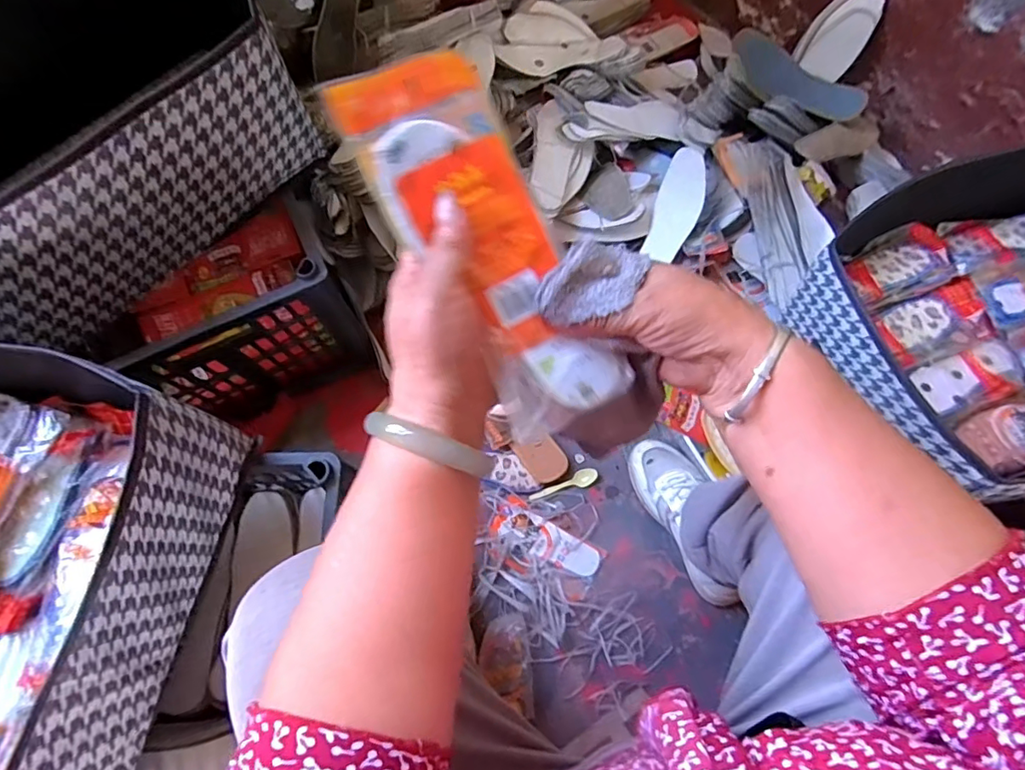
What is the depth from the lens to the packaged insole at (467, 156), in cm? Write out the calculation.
Opposite edges: (387, 67), (582, 414)
Actual size across the line of sight ≈ 22.5 cm
Apparent size = sqrt((582 - 387)^2 + (414 - 67)^2) = 398 px
Focal length ≈ 530 px
Depth = focal length * actual size / apparent size = 530 * 22.5 / 398 = 30.0 cm
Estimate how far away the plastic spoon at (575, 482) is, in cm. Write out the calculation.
Opposite edges: (529, 495), (598, 479)
Actual size across the line of sight ≈ 10.6 cm
Apparent size = sqrt((598 - 529)^2 + (495 - 479)^2) = 71 px
Depth = focal length * actual size / apparent size = 530 * 10.6 / 71 = 79.1 cm
